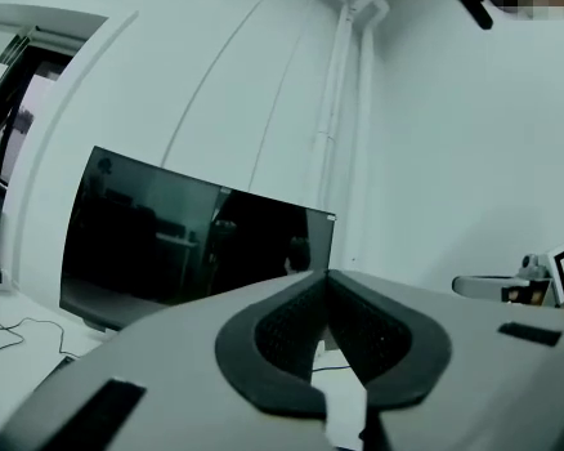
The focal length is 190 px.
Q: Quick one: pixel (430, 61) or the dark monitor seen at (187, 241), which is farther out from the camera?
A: My answer is pixel (430, 61).
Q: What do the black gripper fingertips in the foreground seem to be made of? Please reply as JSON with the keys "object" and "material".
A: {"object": "black gripper fingertips", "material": "rubber or plastic"}
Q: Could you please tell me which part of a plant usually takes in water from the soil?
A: The roots
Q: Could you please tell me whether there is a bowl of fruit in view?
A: No, there is no bowl of fruit in view.
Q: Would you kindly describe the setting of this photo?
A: It is an indoor room with pale walls and vertical pipes running up one of them.
